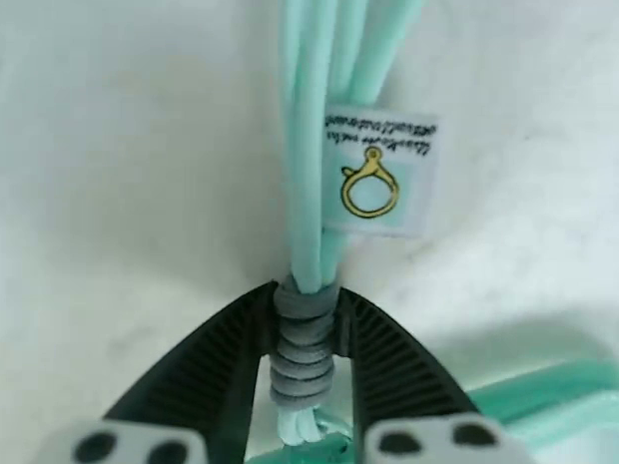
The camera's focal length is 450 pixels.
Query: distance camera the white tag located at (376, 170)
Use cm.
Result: 12.5 centimeters
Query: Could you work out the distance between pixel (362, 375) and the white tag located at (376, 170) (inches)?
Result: 2.2 inches
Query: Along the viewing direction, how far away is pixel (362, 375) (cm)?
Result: 9.7 centimeters
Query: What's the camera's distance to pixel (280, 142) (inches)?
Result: 5.2 inches
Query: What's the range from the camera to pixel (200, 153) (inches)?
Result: 5.3 inches
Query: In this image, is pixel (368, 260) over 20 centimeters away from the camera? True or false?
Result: false
